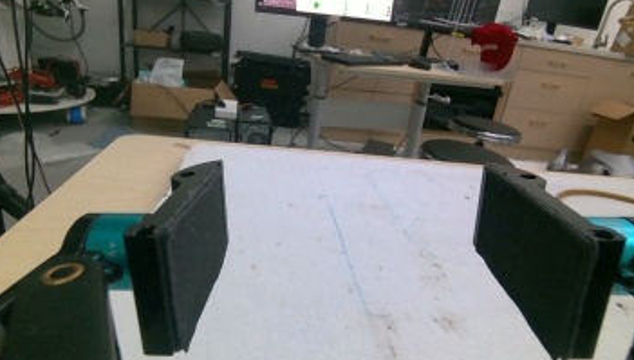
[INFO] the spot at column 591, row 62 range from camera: 108 in.
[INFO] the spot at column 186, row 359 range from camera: 7 in.
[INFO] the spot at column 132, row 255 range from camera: 3 in.
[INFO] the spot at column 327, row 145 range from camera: 104 in.
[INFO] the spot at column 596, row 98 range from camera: 112 in.
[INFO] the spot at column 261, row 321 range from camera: 8 in.
